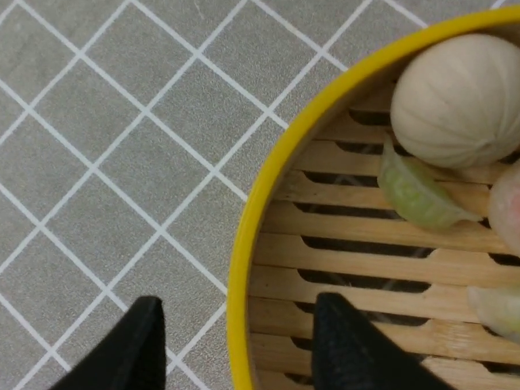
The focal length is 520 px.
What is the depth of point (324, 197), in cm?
22.6
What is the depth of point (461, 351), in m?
0.209
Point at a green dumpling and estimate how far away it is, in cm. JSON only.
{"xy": [418, 198], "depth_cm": 20.2}
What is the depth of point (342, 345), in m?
0.092
